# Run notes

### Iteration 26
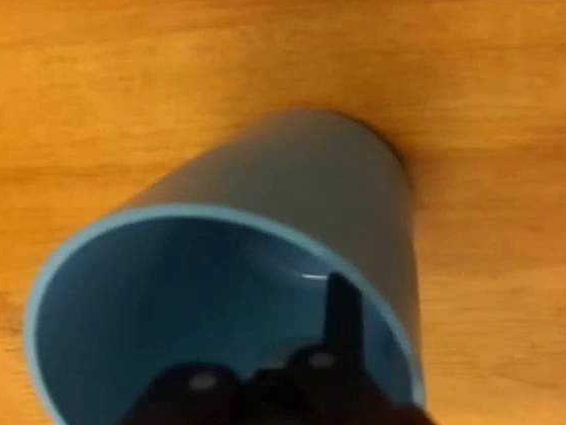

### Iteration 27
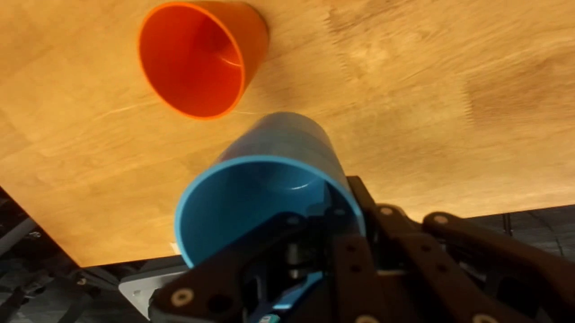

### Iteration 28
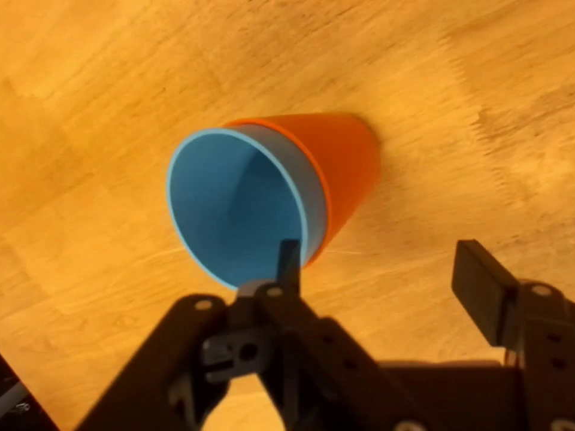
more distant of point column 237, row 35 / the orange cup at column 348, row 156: point column 237, row 35
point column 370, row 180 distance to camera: 24.8 cm
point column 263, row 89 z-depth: 27.8 cm
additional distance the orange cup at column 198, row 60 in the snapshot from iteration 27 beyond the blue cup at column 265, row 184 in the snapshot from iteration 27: 4.9 cm
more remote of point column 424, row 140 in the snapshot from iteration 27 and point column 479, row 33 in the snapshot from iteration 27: point column 424, row 140 in the snapshot from iteration 27
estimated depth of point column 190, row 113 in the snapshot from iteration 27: 24.1 cm
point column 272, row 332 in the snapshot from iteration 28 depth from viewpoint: 10.9 cm
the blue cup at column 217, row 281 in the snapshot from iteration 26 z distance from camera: 21.1 cm
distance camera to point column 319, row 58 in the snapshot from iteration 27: 27.7 cm
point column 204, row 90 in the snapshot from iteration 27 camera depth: 26.3 cm
